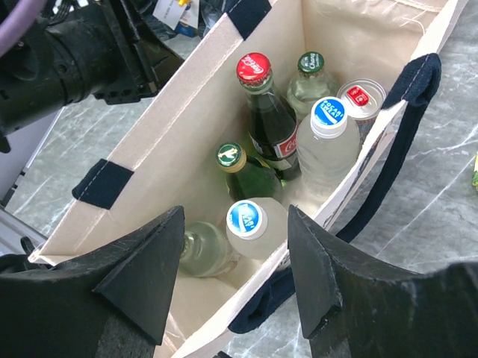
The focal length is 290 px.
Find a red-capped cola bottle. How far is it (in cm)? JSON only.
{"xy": [272, 122], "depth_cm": 28.8}
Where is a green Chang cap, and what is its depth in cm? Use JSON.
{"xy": [311, 61], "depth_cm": 30.5}
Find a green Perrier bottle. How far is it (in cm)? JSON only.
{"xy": [249, 179], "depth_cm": 32.0}
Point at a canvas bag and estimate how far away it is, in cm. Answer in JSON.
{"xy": [366, 39], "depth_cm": 28.4}
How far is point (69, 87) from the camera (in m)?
0.22
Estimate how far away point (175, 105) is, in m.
0.25
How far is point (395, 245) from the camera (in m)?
0.39
